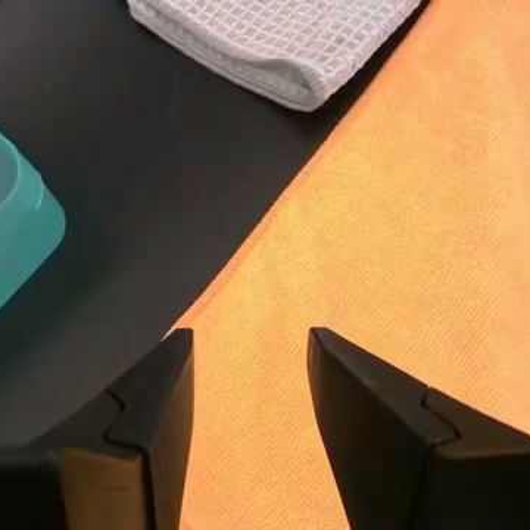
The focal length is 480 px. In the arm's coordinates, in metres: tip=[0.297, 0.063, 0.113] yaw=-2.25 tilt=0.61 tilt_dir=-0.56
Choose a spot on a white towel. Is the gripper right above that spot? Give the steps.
White towel: at (289, 46)
Where the gripper would land: (254, 373)
Error right in the image ≈ 0.023 m
Error up in the image ≈ 0.163 m
Image right, in the arm's axes = (cos(yaw), sin(yaw)) = (cos(-2.25), sin(-2.25)) = (-0.628, -0.778)
Image up, in the arm's axes = (-sin(yaw), cos(yaw)) = (0.778, -0.628)
Move = error right × image right + error up × image up = 0.023 × (-0.628, -0.778) + 0.163 × (0.778, -0.628) = (0.112, -0.120) m
Goal = tip + move = (0.297, 0.063) + (0.112, -0.120) = (0.409, -0.057) m
Distance to move = √(0.112² + (-0.120)²) = 0.164 m
Lined up (within 0.02 m)? 0.164 ≥ 0.02, so no
